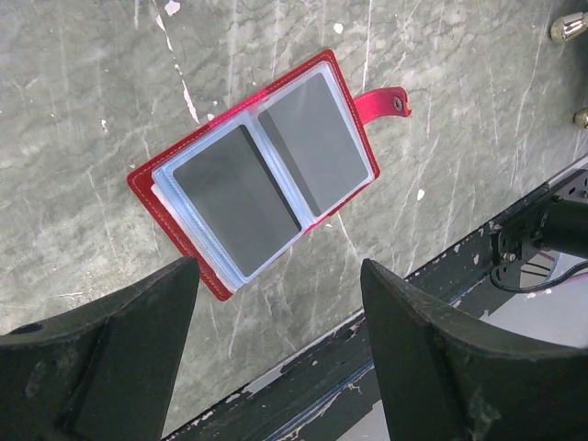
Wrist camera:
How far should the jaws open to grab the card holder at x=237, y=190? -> Roughly 99 mm.
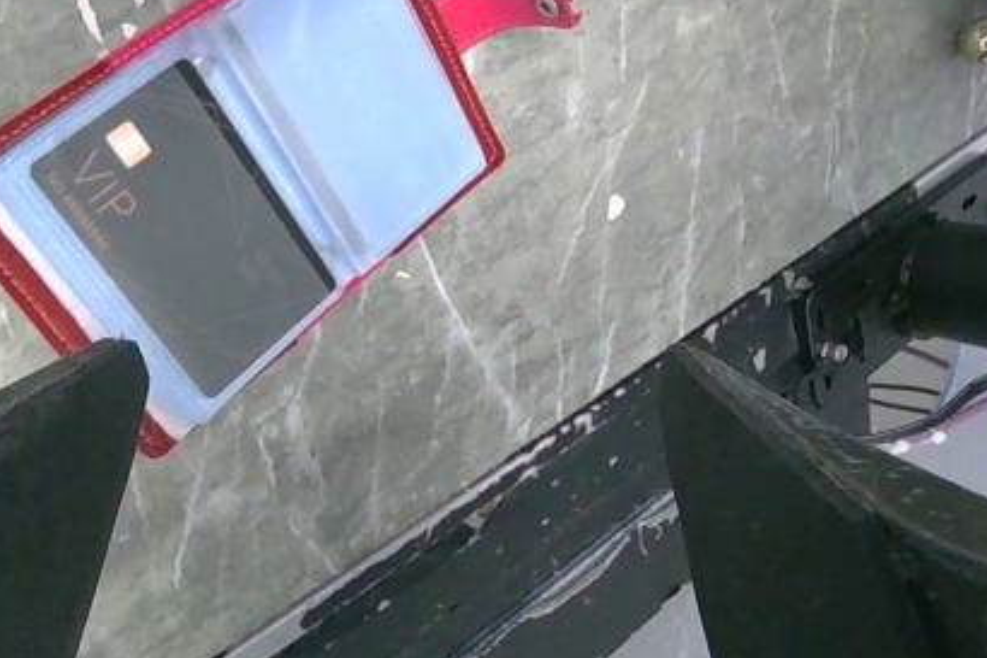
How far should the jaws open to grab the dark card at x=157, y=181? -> Roughly 52 mm.
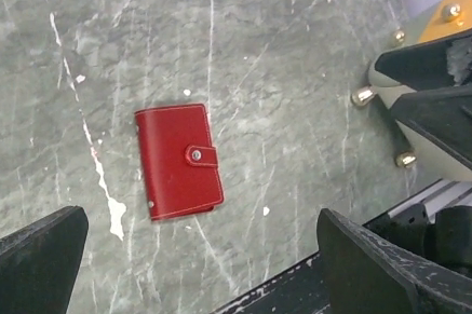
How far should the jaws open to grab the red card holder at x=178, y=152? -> Roughly 78 mm.
